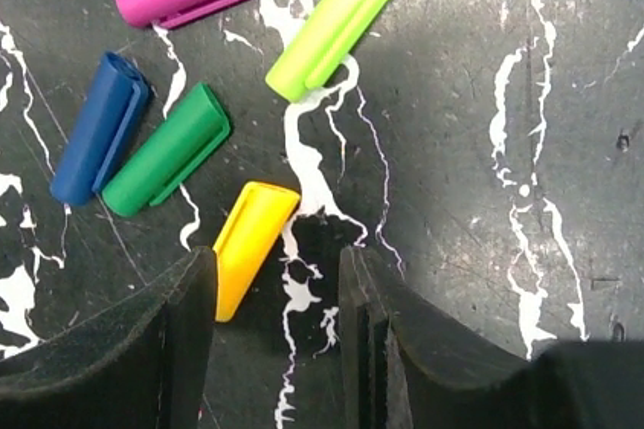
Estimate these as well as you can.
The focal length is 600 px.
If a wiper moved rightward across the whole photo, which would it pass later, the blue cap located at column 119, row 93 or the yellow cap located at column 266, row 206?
the yellow cap
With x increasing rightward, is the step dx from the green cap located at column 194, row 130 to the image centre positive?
yes
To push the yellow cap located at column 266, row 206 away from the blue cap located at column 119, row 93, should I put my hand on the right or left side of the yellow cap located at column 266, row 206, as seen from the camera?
left
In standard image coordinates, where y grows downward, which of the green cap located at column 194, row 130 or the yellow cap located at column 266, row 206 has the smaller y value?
the green cap
